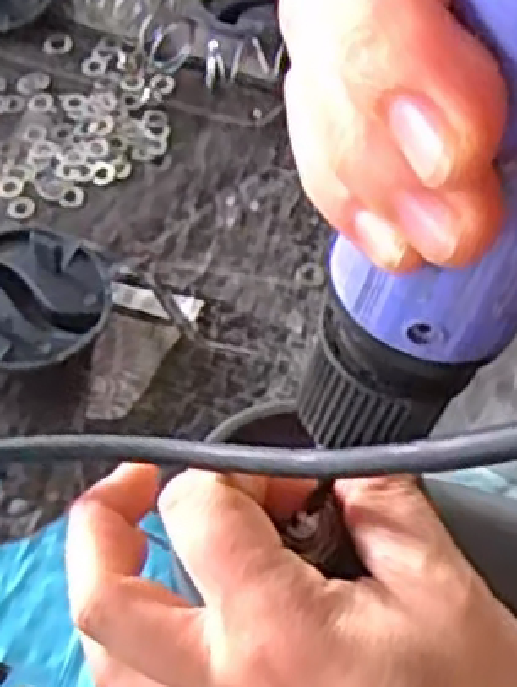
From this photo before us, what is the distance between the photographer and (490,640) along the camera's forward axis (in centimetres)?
24.2

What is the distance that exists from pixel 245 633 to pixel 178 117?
247mm

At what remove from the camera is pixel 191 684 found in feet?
0.813

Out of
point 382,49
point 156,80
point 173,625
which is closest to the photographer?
point 382,49

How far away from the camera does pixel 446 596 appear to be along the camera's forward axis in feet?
0.808

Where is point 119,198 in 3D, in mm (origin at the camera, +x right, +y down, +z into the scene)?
(-52, -54, 403)

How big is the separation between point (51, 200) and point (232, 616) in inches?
8.41

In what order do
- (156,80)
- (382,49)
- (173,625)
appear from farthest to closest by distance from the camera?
(156,80)
(173,625)
(382,49)

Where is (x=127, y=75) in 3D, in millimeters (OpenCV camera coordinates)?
(-53, -107, 435)

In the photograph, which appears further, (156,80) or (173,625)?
(156,80)

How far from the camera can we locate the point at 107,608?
24.8 cm

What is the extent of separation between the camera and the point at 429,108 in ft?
0.487

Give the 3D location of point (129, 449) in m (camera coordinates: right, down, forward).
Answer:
(-0.032, 0.027, 0.264)

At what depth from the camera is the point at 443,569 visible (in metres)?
0.252

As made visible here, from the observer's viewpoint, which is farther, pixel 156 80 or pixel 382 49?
pixel 156 80

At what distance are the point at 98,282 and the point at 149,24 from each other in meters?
0.133

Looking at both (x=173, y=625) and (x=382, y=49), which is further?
(x=173, y=625)

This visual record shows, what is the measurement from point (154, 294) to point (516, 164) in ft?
0.762

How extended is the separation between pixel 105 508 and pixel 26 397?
9.7 cm

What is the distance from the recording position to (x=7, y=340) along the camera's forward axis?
0.350 metres

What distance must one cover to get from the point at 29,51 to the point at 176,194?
0.327 ft

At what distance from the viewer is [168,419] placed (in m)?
0.352

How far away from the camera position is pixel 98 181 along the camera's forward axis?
406mm
